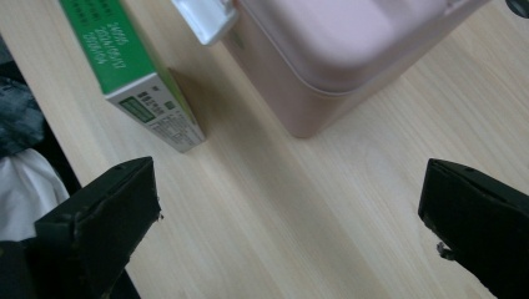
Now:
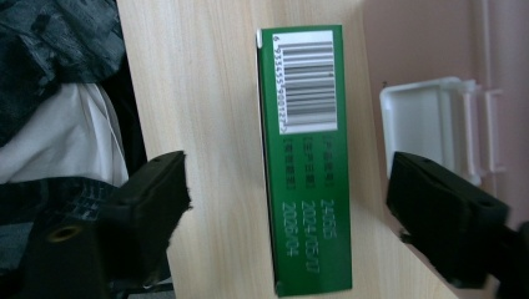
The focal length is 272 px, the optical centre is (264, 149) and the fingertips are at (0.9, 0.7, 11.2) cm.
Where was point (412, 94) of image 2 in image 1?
out of view
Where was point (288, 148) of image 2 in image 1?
[75, 5]
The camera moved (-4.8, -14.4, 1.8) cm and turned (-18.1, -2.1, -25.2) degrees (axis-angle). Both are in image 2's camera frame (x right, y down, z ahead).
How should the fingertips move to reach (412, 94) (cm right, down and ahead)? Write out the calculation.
In image 1: out of view, so can't triangulate
Estimated depth ≈ 12.1 cm
Right of the camera = (x - centre x) · depth / focal length = (412 - 264) · 12.1 / 272 = 6.6 cm
Down from the camera = (y - centre y) · depth / focal length = (94 - 149) · 12.1 / 272 = -2.4 cm
From the fingertips = (right, down, depth) - fingertips = (6.6, -2.4, 12.1) - (0.9, 0.7, 11.2) = (5.7, -3.1, 0.9) cm
Between the fingers? no
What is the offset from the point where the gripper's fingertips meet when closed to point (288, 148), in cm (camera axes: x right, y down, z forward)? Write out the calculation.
In image 1: (75, 5)
Lens distortion: small
With the camera's turn undone = (75, 5) rotated by (18.1, 2.1, 25.2) degrees = (155, -221)
Parallax in y = -221 - 148 = -369 px
Pixels from centre = -221 - 149 = -370 px
Depth = (focal length · move down - pixels from centre · move ahead) / parallax = (272 · (-14.4) - (-370) · 1.8) / (-369) = (-3916.8 - (-666)) / (-369) = -3250.8 / (-369) = 8.8 cm
Right of the camera = (x - centre x) · depth / focal length = (288 - 264) · 8.8 / 272 = 0.8 cm
Down from the camera = (y - centre y) · depth / focal length = (148 - 149) · 8.8 / 272 = 0.0 cm
From the fingertips = (right, down, depth) - fingertips = (0.8, 0.0, 8.8) - (0.9, 0.7, 11.2) = (-0.1, -0.7, -2.4) cm
Between the fingers? maybe
